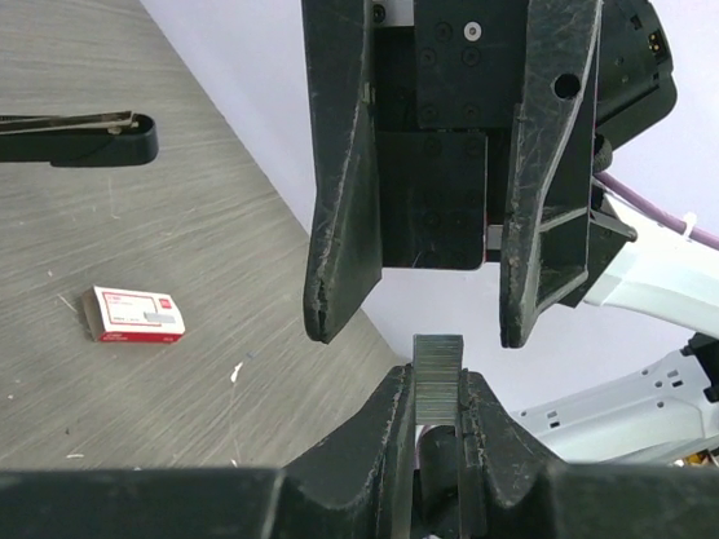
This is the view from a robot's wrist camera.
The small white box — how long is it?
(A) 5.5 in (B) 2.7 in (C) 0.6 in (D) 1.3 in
(B) 2.7 in
